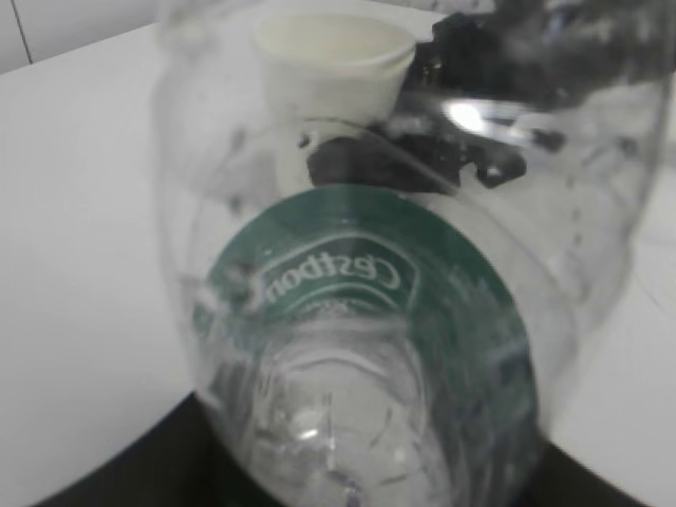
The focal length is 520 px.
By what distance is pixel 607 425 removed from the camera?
18.2 centimetres

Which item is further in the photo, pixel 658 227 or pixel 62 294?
pixel 658 227

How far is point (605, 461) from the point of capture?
0.561ft

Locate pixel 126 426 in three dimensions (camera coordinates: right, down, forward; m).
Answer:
(-0.071, 0.064, 0.176)

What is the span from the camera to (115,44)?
1.614ft

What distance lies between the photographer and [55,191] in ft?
0.95

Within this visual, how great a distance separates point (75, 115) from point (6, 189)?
10.0 centimetres

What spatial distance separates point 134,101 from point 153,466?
366 mm

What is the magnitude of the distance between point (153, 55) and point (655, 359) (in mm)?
451

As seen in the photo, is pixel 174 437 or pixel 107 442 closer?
pixel 174 437

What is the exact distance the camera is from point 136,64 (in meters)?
0.45

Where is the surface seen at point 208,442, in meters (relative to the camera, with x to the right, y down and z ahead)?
(-0.020, 0.031, 0.079)

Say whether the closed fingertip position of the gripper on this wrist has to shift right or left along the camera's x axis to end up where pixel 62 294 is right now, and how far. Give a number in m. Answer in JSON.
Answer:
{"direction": "left", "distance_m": 0.120}

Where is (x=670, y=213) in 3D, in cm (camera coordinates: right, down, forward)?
(18.7, -1.3, 29.6)

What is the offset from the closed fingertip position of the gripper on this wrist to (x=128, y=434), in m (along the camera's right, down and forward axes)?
(-0.072, 0.034, 0.053)

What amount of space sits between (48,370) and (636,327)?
234mm

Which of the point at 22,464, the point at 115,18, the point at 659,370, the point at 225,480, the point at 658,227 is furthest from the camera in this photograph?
the point at 115,18

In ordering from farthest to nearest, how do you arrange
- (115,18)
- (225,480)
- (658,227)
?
1. (115,18)
2. (658,227)
3. (225,480)

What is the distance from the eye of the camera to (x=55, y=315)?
0.21 m

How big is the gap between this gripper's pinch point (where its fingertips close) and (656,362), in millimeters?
151

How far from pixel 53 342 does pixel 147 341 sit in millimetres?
35

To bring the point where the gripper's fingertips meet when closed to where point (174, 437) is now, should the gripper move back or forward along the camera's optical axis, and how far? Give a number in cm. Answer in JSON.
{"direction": "back", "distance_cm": 4.0}

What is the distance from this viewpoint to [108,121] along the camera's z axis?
0.36 metres

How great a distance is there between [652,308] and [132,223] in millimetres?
250

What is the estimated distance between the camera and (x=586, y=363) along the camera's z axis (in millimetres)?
205

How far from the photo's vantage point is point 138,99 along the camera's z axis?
0.40 metres
